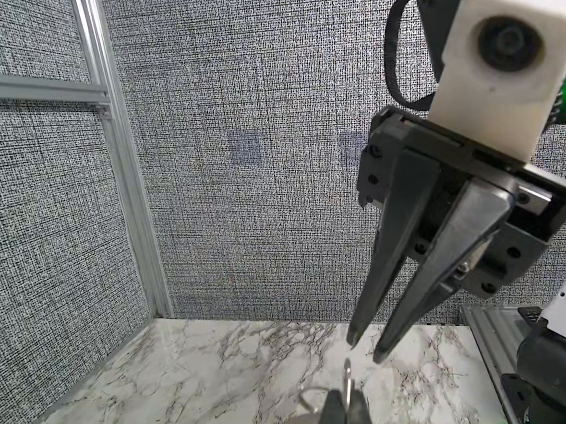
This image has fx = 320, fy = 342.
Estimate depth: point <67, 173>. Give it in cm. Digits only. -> 68.2
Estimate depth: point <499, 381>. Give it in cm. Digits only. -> 45.1
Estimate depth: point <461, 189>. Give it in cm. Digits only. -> 13.6
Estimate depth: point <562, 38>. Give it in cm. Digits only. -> 7.7
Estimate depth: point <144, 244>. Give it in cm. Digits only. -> 82.3
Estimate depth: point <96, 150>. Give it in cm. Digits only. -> 73.4
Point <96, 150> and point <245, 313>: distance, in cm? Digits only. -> 45.6
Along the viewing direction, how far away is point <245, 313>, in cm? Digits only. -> 81.9
